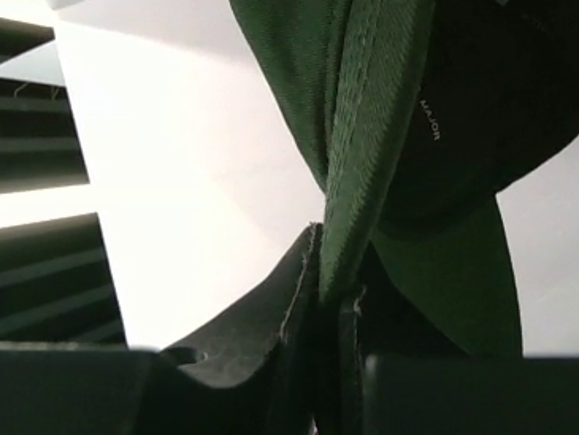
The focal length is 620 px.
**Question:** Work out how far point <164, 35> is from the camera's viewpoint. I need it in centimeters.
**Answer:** 89.4

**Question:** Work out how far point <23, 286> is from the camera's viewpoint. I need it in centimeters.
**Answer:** 226.1

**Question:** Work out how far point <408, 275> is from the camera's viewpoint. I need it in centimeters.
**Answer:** 16.3

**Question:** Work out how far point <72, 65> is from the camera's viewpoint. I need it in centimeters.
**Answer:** 97.5

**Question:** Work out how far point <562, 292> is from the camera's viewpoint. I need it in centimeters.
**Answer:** 72.8

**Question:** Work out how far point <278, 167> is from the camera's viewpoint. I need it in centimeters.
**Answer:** 85.4

